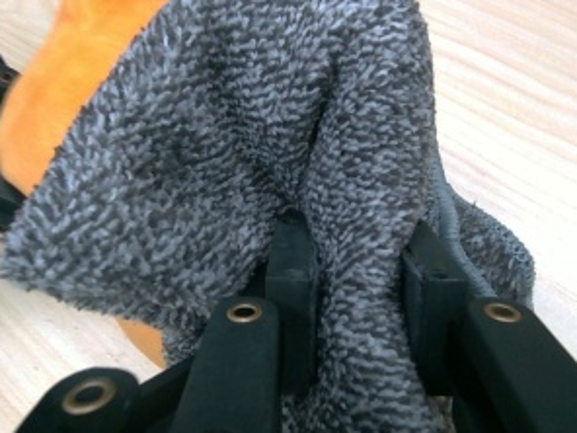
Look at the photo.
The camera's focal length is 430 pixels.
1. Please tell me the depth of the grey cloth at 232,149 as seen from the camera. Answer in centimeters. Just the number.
9.1
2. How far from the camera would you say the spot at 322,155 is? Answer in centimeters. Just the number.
8.7
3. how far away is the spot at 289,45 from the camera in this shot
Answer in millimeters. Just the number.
82
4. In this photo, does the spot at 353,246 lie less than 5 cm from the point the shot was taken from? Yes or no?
No
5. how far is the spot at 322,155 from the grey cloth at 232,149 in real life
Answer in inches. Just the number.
0.8
